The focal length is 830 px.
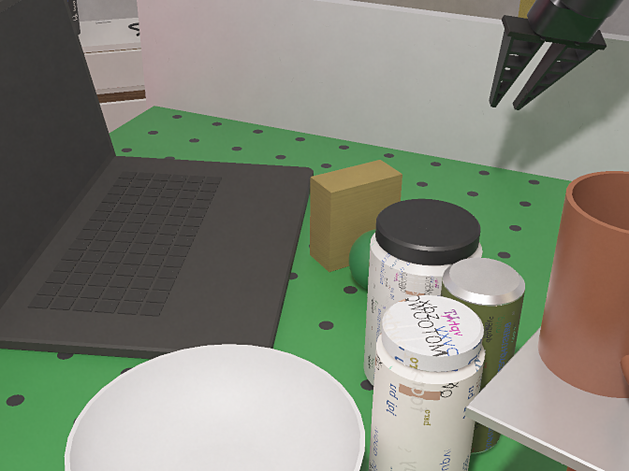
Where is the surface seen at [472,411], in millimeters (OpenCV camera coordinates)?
(81, 90, 422)

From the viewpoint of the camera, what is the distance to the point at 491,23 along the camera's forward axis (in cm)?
90.7

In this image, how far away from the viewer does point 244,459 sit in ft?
1.856

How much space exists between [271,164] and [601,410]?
62.1cm

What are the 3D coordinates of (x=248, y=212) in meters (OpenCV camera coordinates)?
(-0.068, -0.024, 0.853)

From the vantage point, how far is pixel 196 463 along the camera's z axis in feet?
1.846

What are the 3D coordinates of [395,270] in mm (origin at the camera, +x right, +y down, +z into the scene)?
(55, 24, 565)

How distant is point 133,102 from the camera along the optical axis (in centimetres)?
221.1

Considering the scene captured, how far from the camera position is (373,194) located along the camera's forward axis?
0.763 m

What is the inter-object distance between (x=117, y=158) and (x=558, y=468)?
61.2 cm

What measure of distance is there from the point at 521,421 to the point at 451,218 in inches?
8.01

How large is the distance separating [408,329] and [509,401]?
80 millimetres

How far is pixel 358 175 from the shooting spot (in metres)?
0.765

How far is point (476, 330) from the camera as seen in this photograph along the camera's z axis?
484 mm

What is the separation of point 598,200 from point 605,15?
0.264 m

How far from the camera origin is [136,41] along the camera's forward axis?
221.9 centimetres

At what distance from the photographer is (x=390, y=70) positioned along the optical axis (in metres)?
0.979
